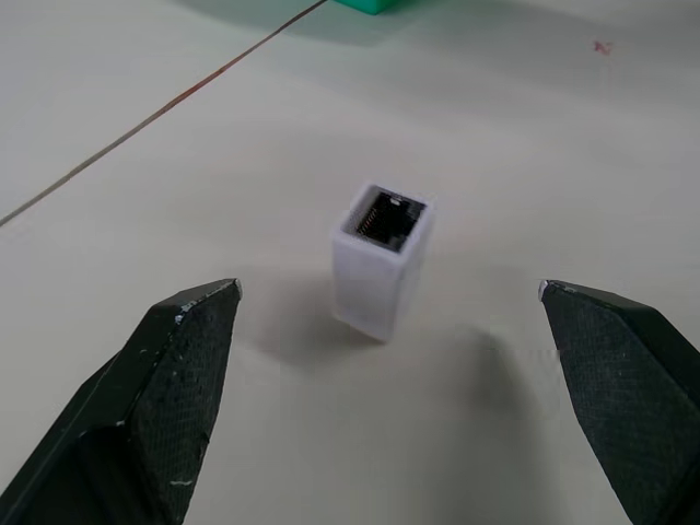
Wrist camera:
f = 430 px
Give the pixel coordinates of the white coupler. (382, 259)
